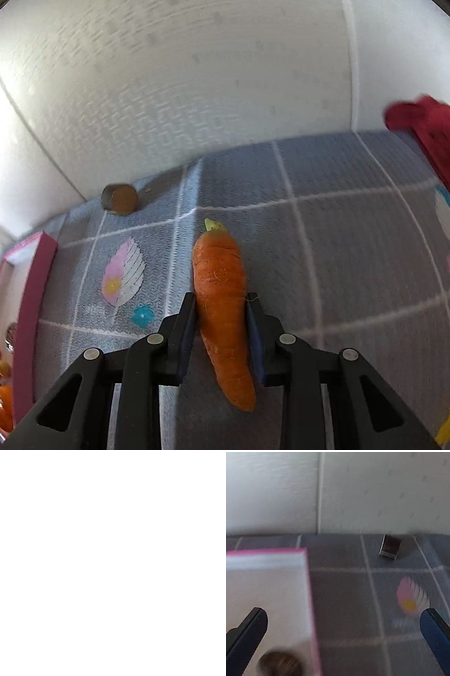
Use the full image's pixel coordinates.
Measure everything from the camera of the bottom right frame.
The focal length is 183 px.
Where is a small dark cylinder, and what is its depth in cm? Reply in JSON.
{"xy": [389, 547], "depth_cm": 25.7}
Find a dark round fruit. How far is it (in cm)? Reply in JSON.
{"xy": [281, 669], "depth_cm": 13.1}
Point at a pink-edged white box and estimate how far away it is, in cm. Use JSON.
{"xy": [246, 591], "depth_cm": 20.7}
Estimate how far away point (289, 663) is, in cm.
13.7
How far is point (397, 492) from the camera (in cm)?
27.5
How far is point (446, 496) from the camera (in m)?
0.285
